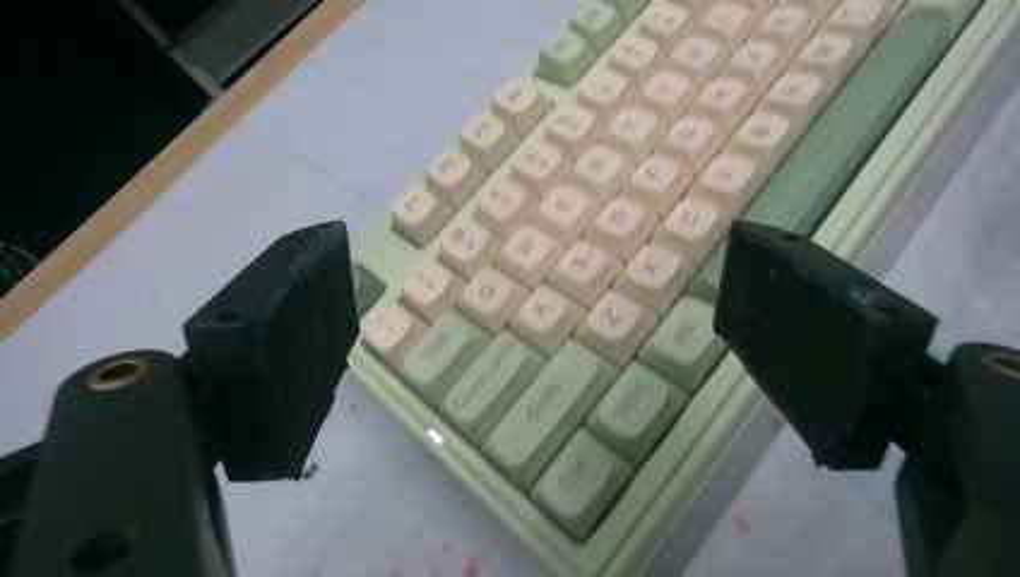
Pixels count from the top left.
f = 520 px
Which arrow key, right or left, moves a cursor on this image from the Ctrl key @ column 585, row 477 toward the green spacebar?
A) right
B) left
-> A) right
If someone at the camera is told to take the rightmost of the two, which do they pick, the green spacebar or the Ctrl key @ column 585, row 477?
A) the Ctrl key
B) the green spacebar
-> B) the green spacebar
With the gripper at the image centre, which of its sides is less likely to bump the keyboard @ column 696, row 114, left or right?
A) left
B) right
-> A) left
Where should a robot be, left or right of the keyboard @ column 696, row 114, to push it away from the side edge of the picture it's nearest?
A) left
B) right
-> B) right
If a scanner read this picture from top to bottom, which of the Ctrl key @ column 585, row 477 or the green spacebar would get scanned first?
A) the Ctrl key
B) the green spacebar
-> B) the green spacebar
